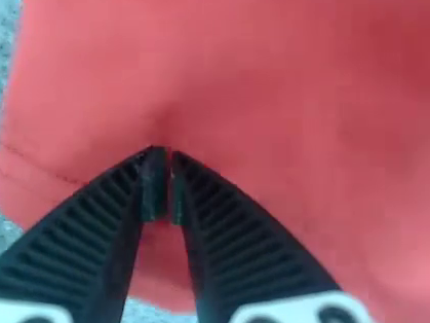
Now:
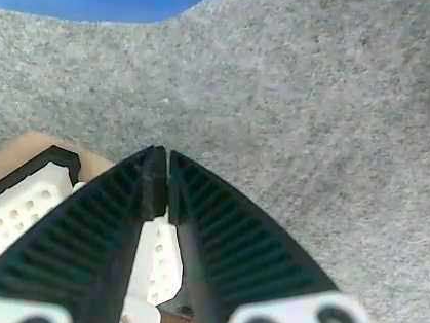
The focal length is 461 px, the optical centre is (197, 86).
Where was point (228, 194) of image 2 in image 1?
on the gripper
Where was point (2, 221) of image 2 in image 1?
out of view
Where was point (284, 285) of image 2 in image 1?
on the gripper
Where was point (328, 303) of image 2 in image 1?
on the gripper
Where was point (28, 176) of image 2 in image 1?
out of view
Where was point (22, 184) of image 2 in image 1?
out of view
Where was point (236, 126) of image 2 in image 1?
out of view
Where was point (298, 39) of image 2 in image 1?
out of view
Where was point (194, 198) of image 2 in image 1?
on the gripper
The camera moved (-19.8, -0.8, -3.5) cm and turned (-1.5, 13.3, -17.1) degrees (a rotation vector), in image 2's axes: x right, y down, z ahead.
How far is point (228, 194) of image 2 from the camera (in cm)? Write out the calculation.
Match in image 1: it moves with the camera, so can't triangulate
Depth: about 11.2 cm
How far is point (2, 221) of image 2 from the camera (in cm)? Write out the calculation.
Match in image 1: out of view, so can't triangulate
Depth: about 22.5 cm
